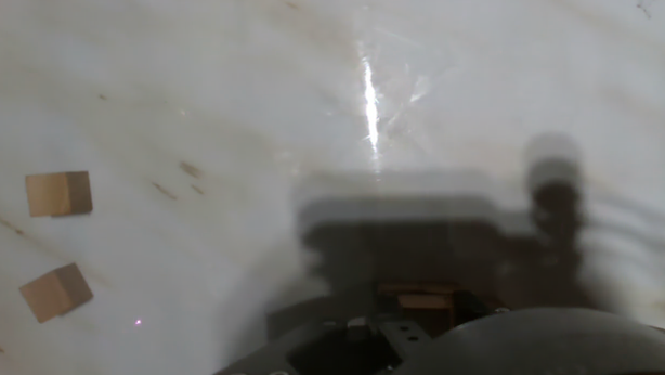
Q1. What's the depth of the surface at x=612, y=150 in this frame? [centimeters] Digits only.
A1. 23.6

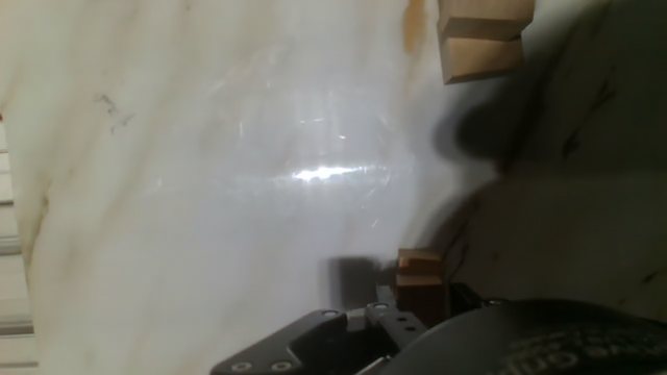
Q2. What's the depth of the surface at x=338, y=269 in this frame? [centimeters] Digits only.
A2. 24.3

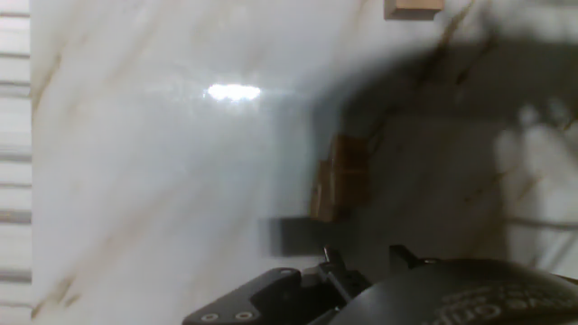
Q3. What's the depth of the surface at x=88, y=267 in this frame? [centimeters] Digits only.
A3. 28.7

